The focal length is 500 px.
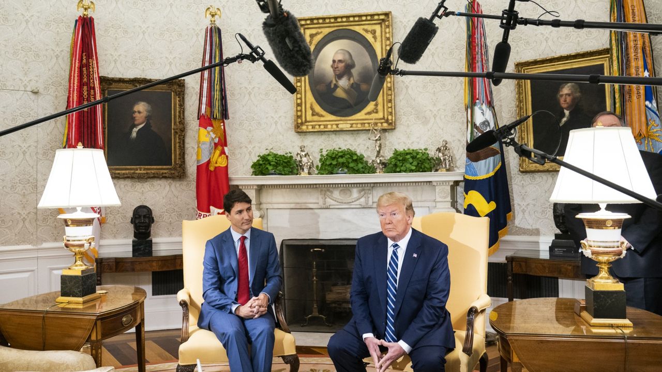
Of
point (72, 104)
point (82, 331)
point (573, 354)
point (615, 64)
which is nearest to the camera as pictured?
point (573, 354)

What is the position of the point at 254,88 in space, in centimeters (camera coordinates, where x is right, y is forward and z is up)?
(-93, 600, 118)

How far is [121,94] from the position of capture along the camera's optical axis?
6.99ft

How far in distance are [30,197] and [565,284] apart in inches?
226

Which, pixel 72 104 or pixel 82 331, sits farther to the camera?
pixel 72 104

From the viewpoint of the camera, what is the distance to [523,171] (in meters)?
5.34

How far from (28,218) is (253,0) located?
351 centimetres

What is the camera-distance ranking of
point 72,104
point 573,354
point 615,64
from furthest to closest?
point 72,104, point 615,64, point 573,354

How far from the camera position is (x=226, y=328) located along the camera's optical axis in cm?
317

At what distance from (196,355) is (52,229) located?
3.23m

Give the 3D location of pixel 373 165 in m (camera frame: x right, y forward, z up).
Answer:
(0.47, 5.47, 0.22)

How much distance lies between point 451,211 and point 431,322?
7.62 feet

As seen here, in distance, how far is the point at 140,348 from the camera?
3699 mm

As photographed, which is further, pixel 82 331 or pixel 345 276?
pixel 345 276

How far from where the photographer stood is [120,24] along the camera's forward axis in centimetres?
584

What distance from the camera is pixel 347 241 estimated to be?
5.41m

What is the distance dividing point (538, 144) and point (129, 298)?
4192mm

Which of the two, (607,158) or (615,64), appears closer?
(607,158)

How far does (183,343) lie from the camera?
3.26 m

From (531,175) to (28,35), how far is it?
569 centimetres

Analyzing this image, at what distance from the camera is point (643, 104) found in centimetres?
428

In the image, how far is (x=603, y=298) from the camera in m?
2.50

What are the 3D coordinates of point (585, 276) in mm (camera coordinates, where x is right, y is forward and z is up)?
(2032, 3977, -720)
